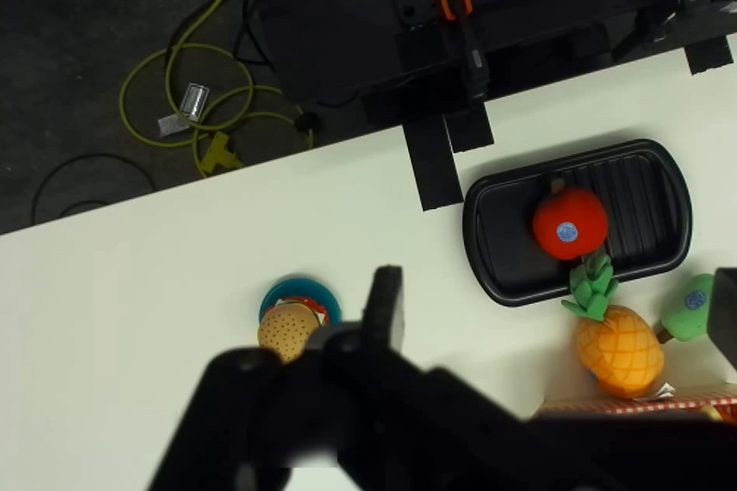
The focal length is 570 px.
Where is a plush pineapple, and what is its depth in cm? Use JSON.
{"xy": [619, 352], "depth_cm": 59.8}
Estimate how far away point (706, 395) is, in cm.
60.3
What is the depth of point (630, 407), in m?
0.584
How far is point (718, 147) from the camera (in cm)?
66.1
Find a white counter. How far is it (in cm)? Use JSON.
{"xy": [137, 235], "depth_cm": 68.4}
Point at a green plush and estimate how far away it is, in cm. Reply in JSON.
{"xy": [687, 309], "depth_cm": 62.8}
